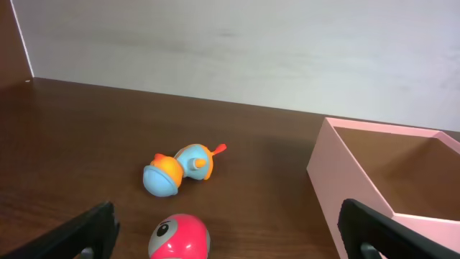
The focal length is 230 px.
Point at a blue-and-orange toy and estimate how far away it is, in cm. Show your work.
Position in the image: (190, 165)
Opposite edges: (143, 180), (213, 161)
Size in the image = sqrt((213 - 143)**2 + (180 - 161)**2) = 73 px
Physical size ~ 9.9 cm
Distance = focal length * physical size / size in the image = 230 * 9.9 / 73 = 31.2 cm
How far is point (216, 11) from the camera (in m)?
0.529
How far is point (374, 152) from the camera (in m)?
0.384
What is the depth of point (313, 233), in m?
0.296
